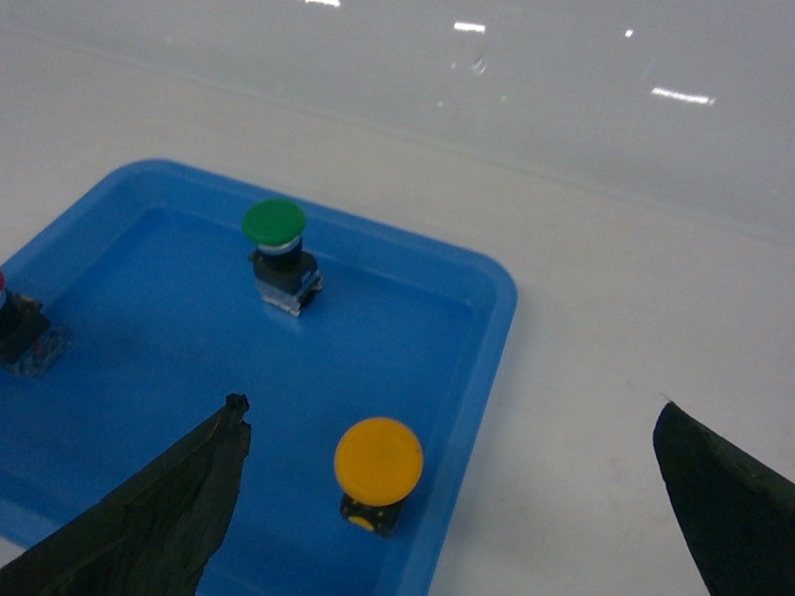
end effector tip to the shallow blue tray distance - 13.7in.
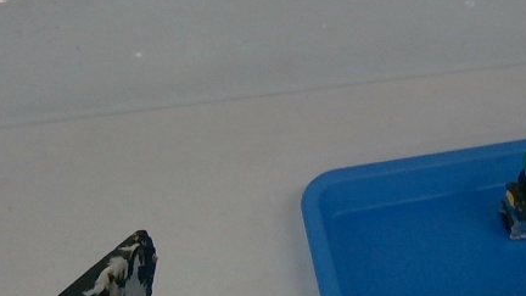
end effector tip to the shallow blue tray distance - 11.8in.
